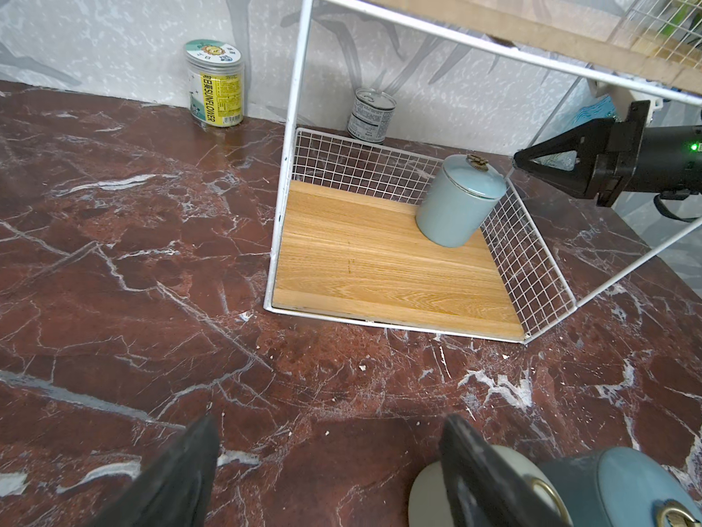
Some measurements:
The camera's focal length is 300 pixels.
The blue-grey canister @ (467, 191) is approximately 8cm in width.
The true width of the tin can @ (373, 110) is 7cm.
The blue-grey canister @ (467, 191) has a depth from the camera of 34cm.
